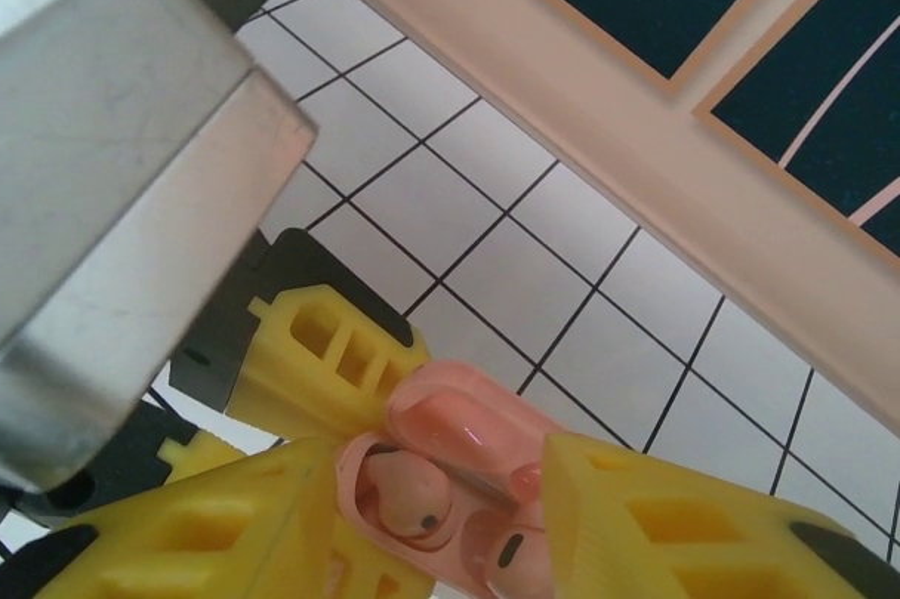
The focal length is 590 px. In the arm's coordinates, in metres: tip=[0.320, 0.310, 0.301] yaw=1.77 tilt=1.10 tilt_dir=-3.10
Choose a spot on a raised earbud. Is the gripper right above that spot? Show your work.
Raised earbud: at (508, 562)
Where the gripper would land: (398, 501)
Offset right in the picture ≈ 0.026 m
Offset up in the picture ≈ -0.009 m
Picture right, in the arm's axes = (cos(yaw), sin(yaw)) = (cos(1.77), sin(1.77)) = (-0.198, 0.980)
Picture up, in the arm's axes = (-sin(yaw), cos(yaw)) = (-0.980, -0.198)
Move = offset right · picture right + offset up · picture up = 0.026 · (-0.198, 0.980) + (-0.009) · (-0.980, -0.198) = (0.004, 0.027) m
Target = tip + move = (0.320, 0.310) + (0.004, 0.027) = (0.324, 0.337) m
Distance to move = √(0.004² + 0.027²) = 0.027 m
Lined up (within 0.02 m)? 0.027 ≥ 0.02, so no
